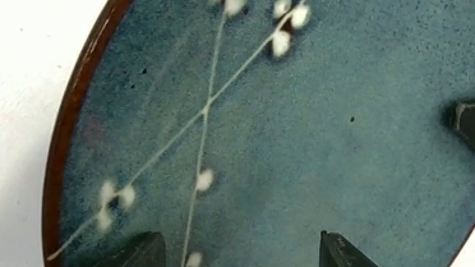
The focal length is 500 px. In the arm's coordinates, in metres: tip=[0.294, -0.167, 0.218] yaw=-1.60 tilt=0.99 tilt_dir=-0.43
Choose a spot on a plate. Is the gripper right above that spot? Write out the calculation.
Plate: pixel (276, 60)
Spot straight below the gripper: (213, 238)
Error right in the image ≈ 0.010 m
Error up in the image ≈ 0.055 m
Image right, in the arm's axes = (cos(yaw), sin(yaw)) = (cos(-1.60), sin(-1.60)) = (-0.029, -1.000)
Image up, in the arm's axes = (-sin(yaw), cos(yaw)) = (1.000, -0.029)
Move = error right · image right + error up · image up = 0.010 · (-0.029, -1.000) + 0.055 · (1.000, -0.029) = (0.055, -0.012) m
Target = tip + move = (0.294, -0.167) + (0.055, -0.012) = (0.349, -0.179) m
Distance to move = √(0.055² + (-0.012)²) = 0.056 m
Lined up (within 0.02 m)? 0.056 ≥ 0.02, so no
